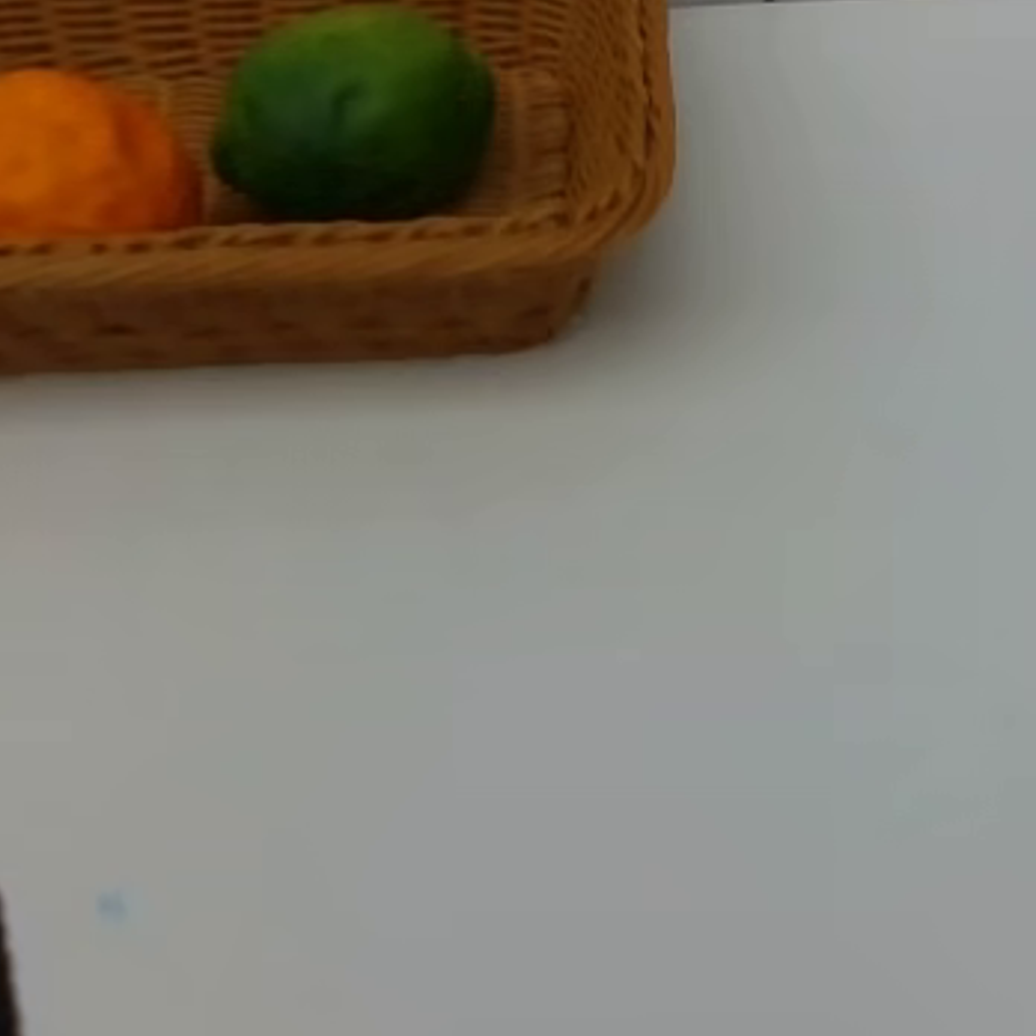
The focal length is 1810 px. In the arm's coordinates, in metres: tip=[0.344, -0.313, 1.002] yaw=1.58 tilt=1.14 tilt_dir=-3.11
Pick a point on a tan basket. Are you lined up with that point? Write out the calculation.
Tan basket: pixel (138, 314)
Where the gripper would land if it went straight down: below the picture
Gap right in the picture ~ -0.145 m
Gap up in the picture ~ 0.332 m
Picture right, in the arm's axes = (cos(yaw), sin(yaw)) = (cos(1.58), sin(1.58)) = (-0.009, 1.000)
Picture up, in the arm's axes = (-sin(yaw), cos(yaw)) = (-1.000, -0.009)
Move = gap right * picture right + gap up * picture up = -0.145 * (-0.009, 1.000) + 0.332 * (-1.000, -0.009) = (-0.331, -0.148) m
Target = tip + move = (0.344, -0.313) + (-0.331, -0.148) = (0.013, -0.461) m
Length of the move = sqrt((-0.331)**2 + (-0.148)**2) = 0.363 m
Lined up (within 0.02 m)? 0.363 >= 0.02, so no
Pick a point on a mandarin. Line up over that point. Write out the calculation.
Mandarin: pixel (58, 159)
Where the gripper would land if it went straight down: below the picture
Gap right in the picture ~ -0.162 m
Gap up in the picture ~ 0.355 m
Picture right, in the arm's axes = (cos(yaw), sin(yaw)) = (cos(1.58), sin(1.58)) = (-0.009, 1.000)
Picture up, in the arm's axes = (-sin(yaw), cos(yaw)) = (-1.000, -0.009)
Move = gap right * picture right + gap up * picture up = -0.162 * (-0.009, 1.000) + 0.355 * (-1.000, -0.009) = (-0.354, -0.165) m
Target = tip + move = (0.344, -0.313) + (-0.354, -0.165) = (-0.010, -0.478) m
Length of the move = sqrt((-0.354)**2 + (-0.165)**2) = 0.391 m
Lined up to begin with (within 0.02 m)? 0.391 >= 0.02, so no
